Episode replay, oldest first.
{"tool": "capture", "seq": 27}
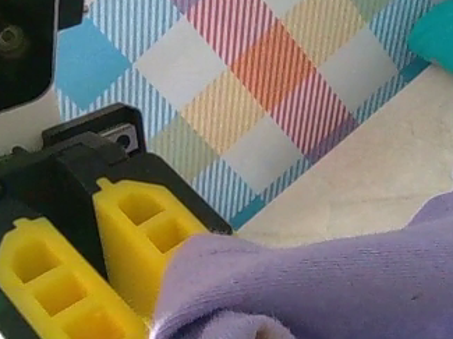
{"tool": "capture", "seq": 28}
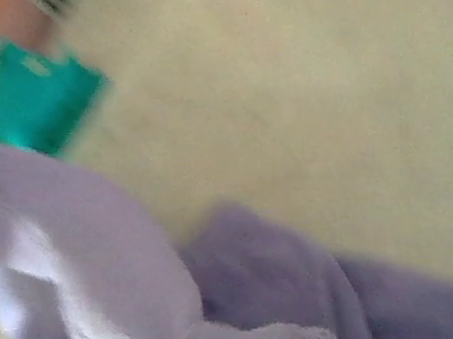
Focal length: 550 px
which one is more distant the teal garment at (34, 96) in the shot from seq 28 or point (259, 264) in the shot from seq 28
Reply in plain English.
The teal garment at (34, 96) in the shot from seq 28 is farther.

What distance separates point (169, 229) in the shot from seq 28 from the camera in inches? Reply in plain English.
Maybe 19.8in.

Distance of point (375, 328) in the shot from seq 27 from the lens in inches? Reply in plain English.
The camera is 3.7in from point (375, 328) in the shot from seq 27.

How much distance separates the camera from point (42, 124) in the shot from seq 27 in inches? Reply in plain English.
I'd say 6.4in.

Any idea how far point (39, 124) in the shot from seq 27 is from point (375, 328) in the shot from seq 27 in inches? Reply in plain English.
Approximately 4.4in.

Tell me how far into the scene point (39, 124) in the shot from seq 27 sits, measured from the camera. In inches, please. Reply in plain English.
The camera is 6.3in from point (39, 124) in the shot from seq 27.

